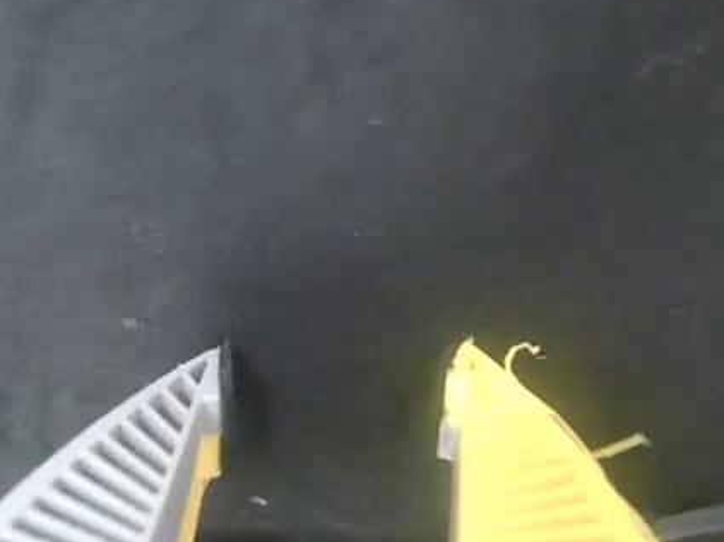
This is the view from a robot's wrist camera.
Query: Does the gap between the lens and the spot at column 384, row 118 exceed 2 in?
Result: Yep
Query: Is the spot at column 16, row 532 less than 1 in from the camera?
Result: Nope
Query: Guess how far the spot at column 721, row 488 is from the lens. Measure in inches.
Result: About 5.3 in
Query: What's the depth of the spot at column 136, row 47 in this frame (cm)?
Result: About 10.7 cm
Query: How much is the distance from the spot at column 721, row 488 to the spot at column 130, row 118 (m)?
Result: About 0.112 m
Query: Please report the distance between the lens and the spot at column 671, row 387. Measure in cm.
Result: About 13.0 cm
